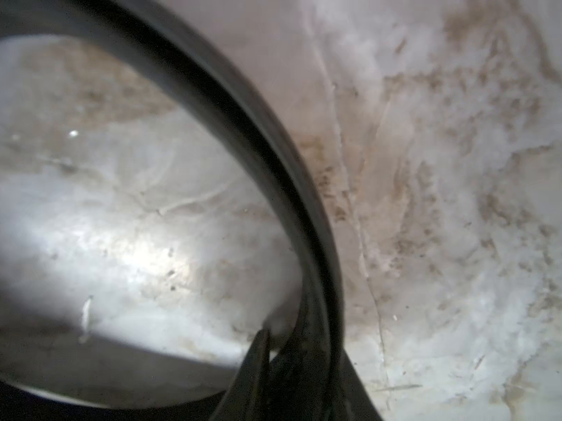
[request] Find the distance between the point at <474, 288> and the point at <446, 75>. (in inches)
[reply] Approx. 3.4 inches.
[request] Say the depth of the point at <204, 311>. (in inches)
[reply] Approx. 3.6 inches.
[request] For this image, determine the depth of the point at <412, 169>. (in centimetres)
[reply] Approx. 8.0 centimetres.
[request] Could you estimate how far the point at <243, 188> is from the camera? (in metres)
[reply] Approx. 0.078 metres.
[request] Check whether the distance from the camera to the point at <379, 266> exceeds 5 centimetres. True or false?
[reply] True.
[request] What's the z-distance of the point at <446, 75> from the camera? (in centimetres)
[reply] Approx. 7.2 centimetres.
